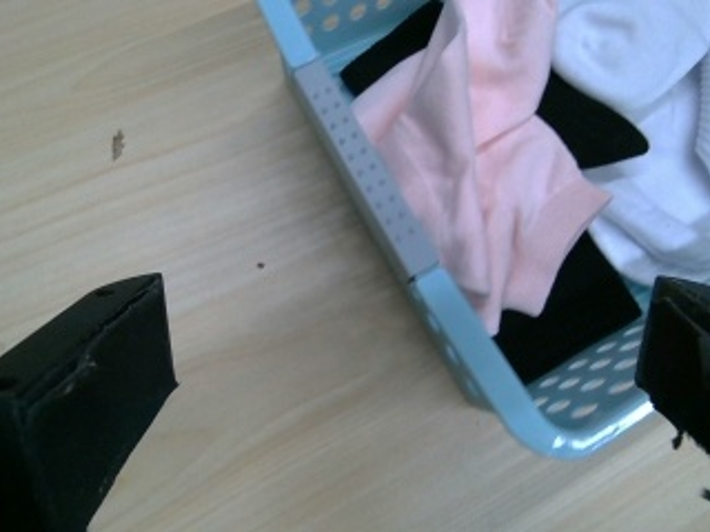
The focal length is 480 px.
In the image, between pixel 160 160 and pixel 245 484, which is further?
pixel 160 160

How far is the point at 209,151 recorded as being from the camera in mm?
238

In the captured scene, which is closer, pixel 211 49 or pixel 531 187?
pixel 531 187

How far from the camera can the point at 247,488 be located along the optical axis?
20.1 cm

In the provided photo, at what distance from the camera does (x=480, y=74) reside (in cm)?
22.4

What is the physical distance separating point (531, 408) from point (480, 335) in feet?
0.080

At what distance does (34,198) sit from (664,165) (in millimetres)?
311

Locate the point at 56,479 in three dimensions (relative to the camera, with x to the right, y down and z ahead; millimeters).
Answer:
(-39, 28, 62)

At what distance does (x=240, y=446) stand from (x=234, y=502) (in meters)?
0.022

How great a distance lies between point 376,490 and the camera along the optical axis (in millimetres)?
204

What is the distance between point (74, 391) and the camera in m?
0.066

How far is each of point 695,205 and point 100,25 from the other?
32.0 cm

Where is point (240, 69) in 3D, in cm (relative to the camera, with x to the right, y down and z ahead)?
(-5.9, -10.2, 25.0)

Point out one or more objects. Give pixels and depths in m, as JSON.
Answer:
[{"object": "pink garment", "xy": [489, 167], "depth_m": 0.217}]

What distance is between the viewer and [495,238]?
0.209 m

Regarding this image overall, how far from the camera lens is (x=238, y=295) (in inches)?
8.69

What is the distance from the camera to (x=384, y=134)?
0.223 m

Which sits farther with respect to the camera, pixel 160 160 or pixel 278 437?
pixel 160 160
